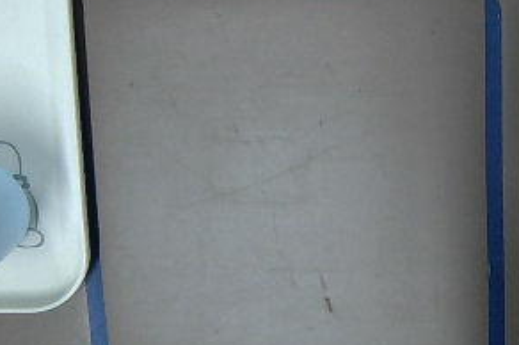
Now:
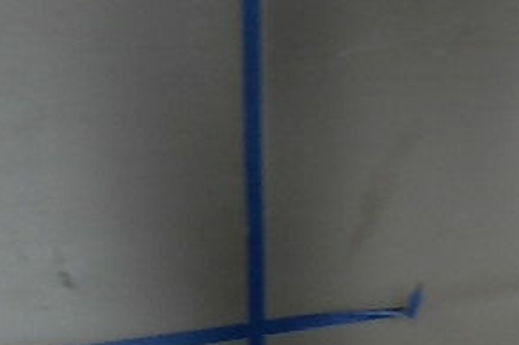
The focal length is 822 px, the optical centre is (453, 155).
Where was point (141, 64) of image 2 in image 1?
[394, 111]
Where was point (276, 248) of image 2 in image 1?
[515, 289]
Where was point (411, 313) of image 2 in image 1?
out of view
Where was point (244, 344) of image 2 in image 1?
out of view
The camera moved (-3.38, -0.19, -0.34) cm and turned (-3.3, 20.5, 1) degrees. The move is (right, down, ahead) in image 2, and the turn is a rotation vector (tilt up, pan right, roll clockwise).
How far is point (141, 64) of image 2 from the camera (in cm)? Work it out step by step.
Same point in image 1: (394, 111)
Lens distortion: small
Corrected for the turn = (394, 111) rotated by (3.3, -20.5, -1) degrees = (74, 60)
Shift in x = 74 - 141 = -67 px
Pixels from centre = 74 - 453 = -379 px
Depth = (focal length * move right - pixels from centre * move ahead) / shift = (822 * (-3.38) - (-379) * (-0.34)) / (-67) = (-2778.36 - 128.86) / (-67) = -2907.22 / (-67) = 43.4 cm
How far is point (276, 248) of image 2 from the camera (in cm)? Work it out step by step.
Same point in image 1: (515, 289)
Lens distortion: small
Corrected for the turn = (515, 289) rotated by (3.3, -20.5, -1) degrees = (217, 246)
Shift in x = 217 - 276 = -59 px
Pixels from centre = 217 - 453 = -236 px
Depth = (focal length * move right - pixels from centre * move ahead) / shift = (822 * (-3.38) - (-236) * (-0.34)) / (-59) = (-2778.36 - 80.24) / (-59) = -2858.6 / (-59) = 48.5 cm
